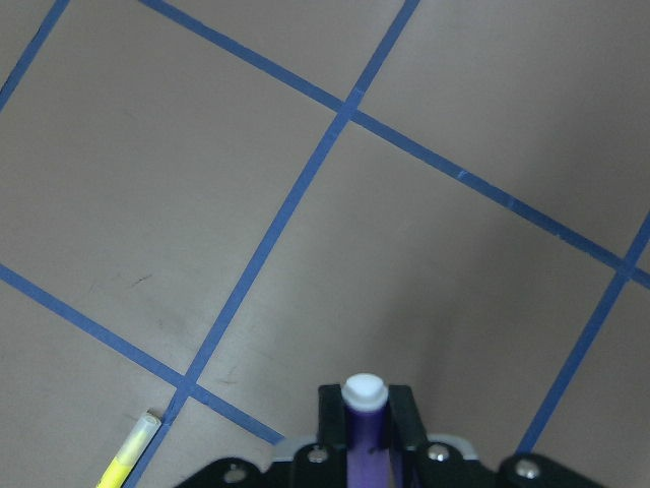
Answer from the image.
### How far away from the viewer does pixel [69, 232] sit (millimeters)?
Maybe 362 millimeters.

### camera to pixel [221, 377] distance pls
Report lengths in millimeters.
Somewhere near 352 millimeters.

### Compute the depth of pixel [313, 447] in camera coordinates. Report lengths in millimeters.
Somewhere near 117 millimeters.

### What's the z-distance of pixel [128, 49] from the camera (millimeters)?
Somewhere near 369 millimeters.

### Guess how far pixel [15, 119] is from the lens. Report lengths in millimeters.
It's 368 millimeters away.

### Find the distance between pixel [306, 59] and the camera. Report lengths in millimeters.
It's about 366 millimeters away.

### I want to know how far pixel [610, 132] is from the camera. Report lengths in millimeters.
About 357 millimeters.

